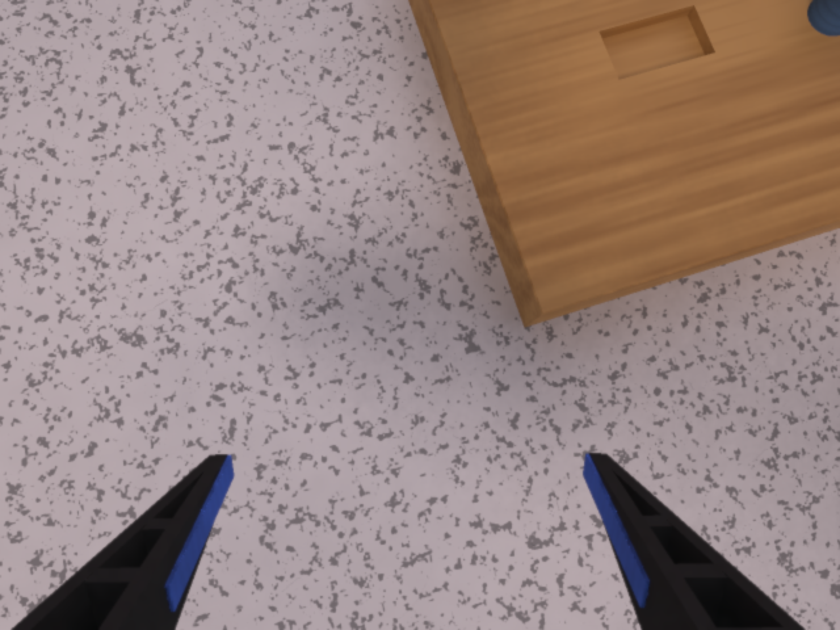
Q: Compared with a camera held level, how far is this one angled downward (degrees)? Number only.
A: 80
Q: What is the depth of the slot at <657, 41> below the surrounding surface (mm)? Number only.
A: 5
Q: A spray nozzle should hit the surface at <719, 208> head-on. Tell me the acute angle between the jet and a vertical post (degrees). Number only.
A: 0
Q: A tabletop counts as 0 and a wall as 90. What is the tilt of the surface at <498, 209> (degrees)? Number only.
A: 88
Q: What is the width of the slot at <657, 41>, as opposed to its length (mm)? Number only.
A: 19
